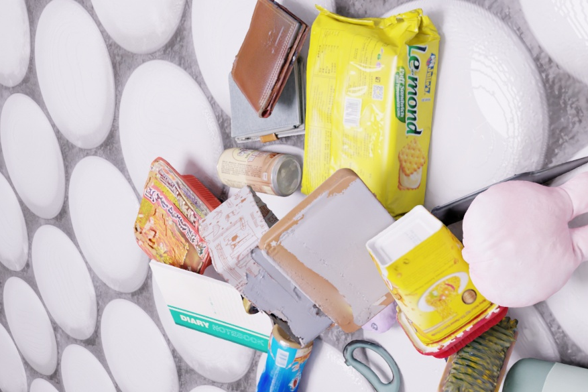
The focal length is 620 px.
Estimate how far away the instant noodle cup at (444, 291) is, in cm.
65.3
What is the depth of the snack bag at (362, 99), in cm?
71.5
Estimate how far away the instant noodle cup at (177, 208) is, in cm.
97.9
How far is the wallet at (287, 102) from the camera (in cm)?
82.3
